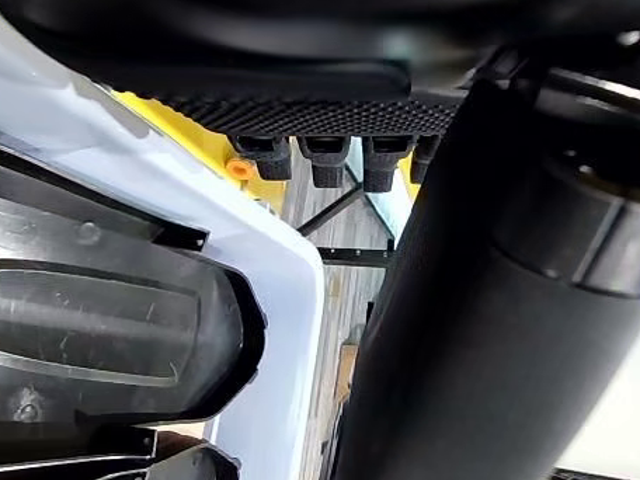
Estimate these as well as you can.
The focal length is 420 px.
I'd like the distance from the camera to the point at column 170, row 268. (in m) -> About 0.347 m.
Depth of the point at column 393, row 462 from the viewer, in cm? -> About 8.3 cm.
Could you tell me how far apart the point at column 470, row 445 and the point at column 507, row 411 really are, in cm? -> About 1.0 cm.
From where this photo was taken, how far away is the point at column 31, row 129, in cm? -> About 23.2 cm.
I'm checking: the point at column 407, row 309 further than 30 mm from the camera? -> Yep.
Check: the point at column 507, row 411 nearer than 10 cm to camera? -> Yep.
